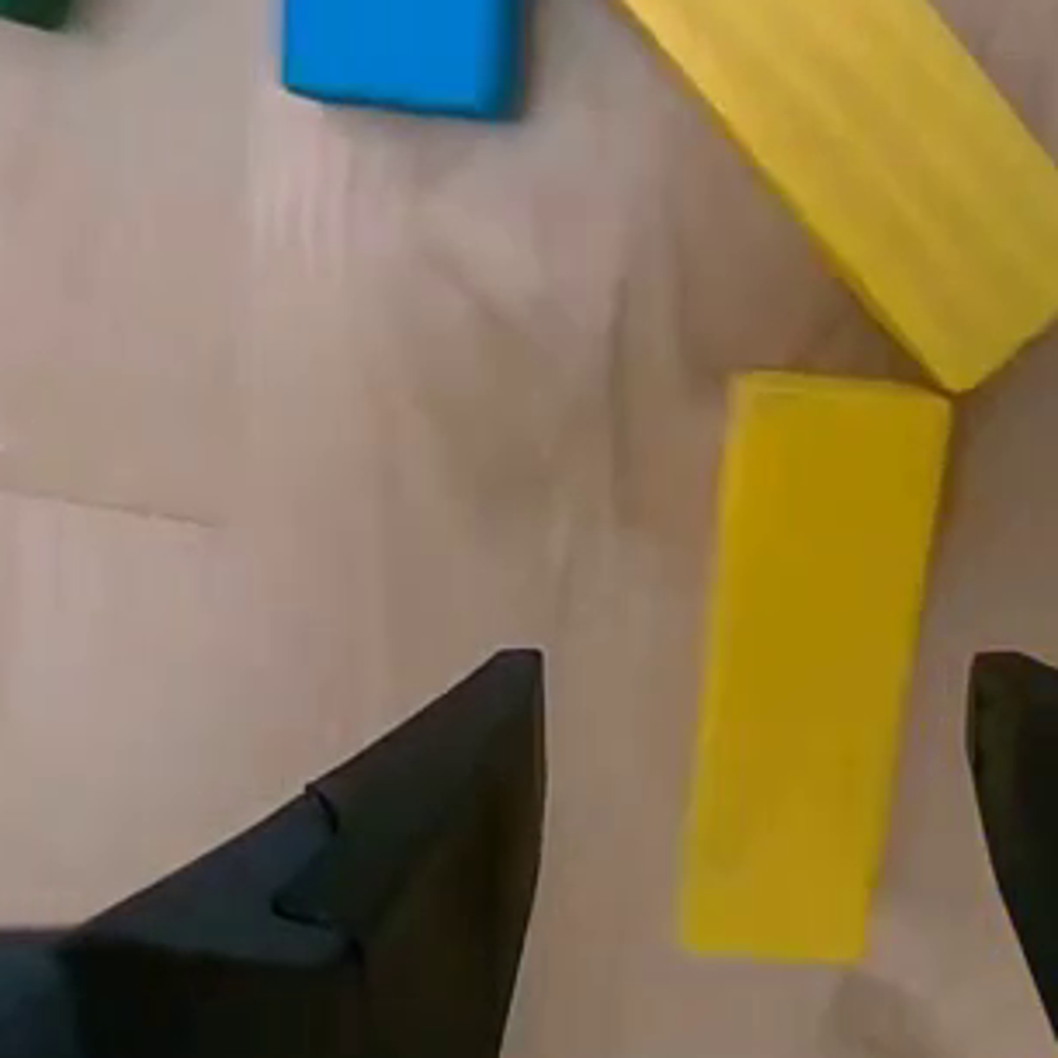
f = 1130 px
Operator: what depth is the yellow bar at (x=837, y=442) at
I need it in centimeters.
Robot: The camera sees the yellow bar at (x=837, y=442) at a depth of 12.5 cm.
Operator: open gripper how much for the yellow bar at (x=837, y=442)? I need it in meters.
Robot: The yellow bar at (x=837, y=442) is approximately 0.023 m in width.
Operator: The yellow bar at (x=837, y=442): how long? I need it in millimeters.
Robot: The estimate for the length of the yellow bar at (x=837, y=442) is 72 mm.
